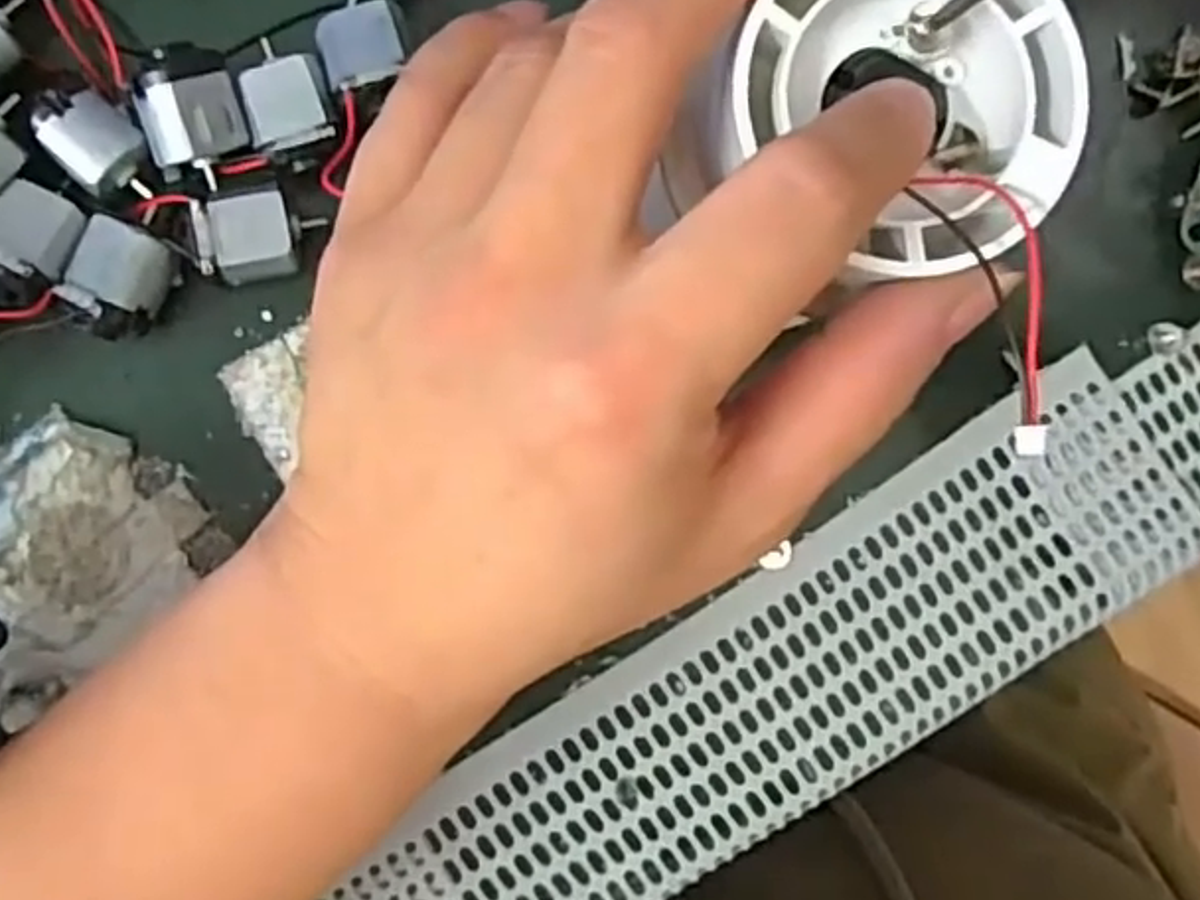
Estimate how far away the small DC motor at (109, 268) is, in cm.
23.0
